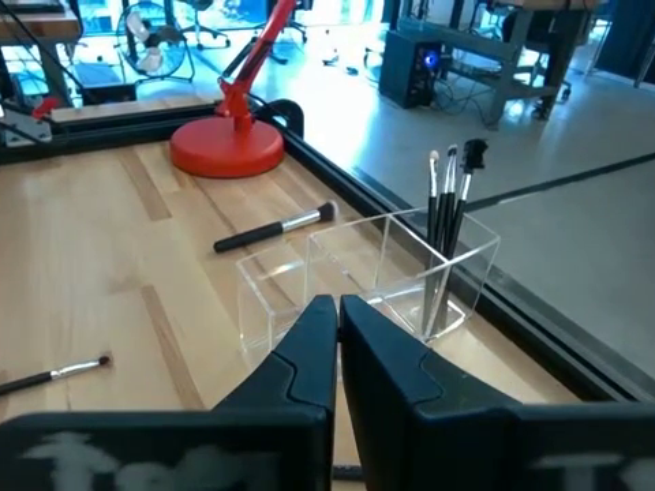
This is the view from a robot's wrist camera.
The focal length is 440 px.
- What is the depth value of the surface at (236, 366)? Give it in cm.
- 30.8 centimetres
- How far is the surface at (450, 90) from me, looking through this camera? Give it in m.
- 3.554 metres
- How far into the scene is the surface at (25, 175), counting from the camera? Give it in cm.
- 49.8 centimetres
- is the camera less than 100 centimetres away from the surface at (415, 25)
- No
